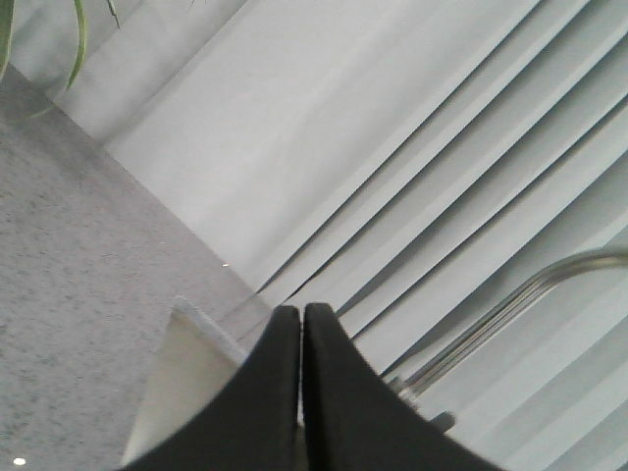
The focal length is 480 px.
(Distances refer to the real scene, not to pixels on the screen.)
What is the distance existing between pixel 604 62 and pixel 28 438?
74.5cm

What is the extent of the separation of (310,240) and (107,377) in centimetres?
40.8

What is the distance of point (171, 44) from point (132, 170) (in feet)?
0.565

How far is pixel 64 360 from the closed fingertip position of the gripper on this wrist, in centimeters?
25.0

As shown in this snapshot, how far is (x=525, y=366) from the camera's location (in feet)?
2.597

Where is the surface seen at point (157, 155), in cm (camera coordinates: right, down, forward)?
(-19.0, -8.0, 65.5)

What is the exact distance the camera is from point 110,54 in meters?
0.620

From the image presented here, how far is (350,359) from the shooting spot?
0.088 meters

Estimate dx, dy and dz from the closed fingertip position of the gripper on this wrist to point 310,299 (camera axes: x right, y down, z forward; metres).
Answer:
(0.018, 0.097, 0.603)

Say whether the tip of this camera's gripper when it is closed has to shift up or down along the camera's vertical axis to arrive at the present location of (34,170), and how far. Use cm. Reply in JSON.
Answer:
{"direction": "up", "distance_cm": 7.3}

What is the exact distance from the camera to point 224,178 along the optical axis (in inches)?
26.43

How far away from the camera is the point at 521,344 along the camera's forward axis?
78.4 centimetres

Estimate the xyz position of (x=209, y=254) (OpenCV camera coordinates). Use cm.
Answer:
(-12.2, 5.5, 66.6)

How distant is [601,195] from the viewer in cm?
66.7

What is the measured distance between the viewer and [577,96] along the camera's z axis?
0.652 meters

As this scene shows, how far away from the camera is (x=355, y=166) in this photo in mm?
684

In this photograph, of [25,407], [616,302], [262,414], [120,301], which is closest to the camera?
[262,414]

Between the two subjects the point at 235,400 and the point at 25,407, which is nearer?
the point at 235,400

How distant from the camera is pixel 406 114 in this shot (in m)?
0.679

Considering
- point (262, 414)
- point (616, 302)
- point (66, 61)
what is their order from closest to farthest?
1. point (262, 414)
2. point (66, 61)
3. point (616, 302)

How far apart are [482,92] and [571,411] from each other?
22.24 inches

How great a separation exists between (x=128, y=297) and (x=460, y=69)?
51.3 cm

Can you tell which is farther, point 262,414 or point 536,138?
point 536,138

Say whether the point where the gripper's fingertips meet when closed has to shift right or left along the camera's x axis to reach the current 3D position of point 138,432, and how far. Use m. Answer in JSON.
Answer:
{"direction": "left", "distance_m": 0.104}

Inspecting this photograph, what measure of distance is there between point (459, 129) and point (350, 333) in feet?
1.115

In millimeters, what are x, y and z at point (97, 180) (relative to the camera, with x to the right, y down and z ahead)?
(-231, -40, 561)
